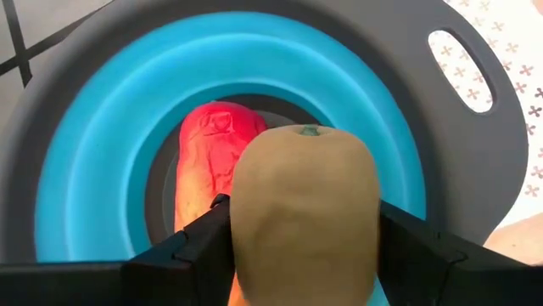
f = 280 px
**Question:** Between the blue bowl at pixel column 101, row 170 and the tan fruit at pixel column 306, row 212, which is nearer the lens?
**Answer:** Pretty sure it's the tan fruit.

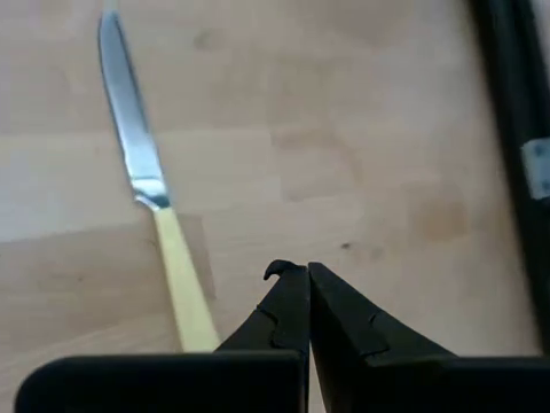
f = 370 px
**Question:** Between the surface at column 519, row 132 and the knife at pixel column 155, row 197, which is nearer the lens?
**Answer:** Pretty sure it's the knife at pixel column 155, row 197.

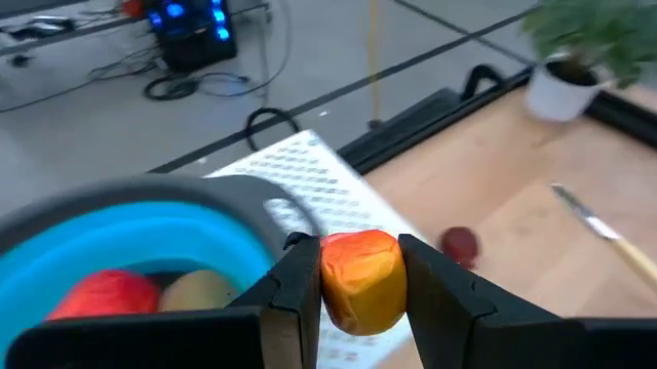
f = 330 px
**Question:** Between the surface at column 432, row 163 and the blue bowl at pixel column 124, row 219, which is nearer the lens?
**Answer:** Pretty sure it's the blue bowl at pixel column 124, row 219.

